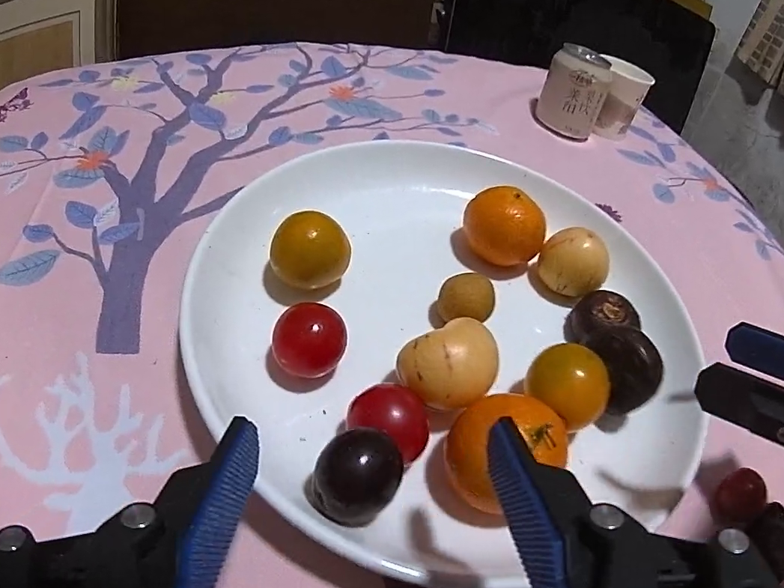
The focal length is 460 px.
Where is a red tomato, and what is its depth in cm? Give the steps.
Pixel: (388, 419)
Edge pixels: (357, 396), (427, 440)
Apparent span = √((427 − 357)² + (440 − 396)²) = 83 px
Real span ≈ 3.0 cm
Depth = focal length × real span ÷ apparent span = 460 × 3.0 ÷ 83 = 16.6 cm
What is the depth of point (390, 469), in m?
0.137
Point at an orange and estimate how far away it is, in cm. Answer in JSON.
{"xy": [473, 448], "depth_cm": 14.8}
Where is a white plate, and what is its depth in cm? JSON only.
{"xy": [229, 239], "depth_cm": 21.1}
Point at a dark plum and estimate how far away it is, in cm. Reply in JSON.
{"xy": [358, 476], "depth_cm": 13.3}
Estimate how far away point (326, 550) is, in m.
0.155
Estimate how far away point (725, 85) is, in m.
1.149
